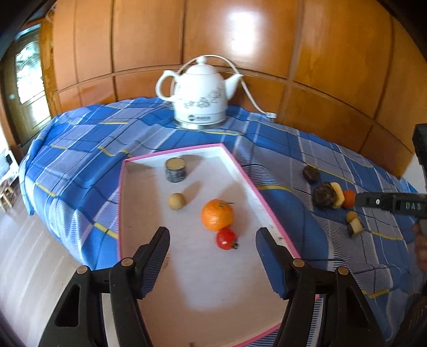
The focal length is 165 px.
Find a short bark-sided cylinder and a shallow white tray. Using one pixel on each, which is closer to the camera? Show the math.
Short bark-sided cylinder: pixel (175, 170), depth: about 25.2 cm
Shallow white tray: pixel (121, 203), depth: about 20.2 cm
Compare the depths: 20.2 < 25.2
Answer: shallow white tray
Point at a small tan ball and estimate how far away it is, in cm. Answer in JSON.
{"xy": [177, 201], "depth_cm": 21.7}
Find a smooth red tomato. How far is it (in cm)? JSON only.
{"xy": [226, 238], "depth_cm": 17.7}
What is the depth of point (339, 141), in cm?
48.1
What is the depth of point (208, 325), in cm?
12.4
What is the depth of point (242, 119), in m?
0.497
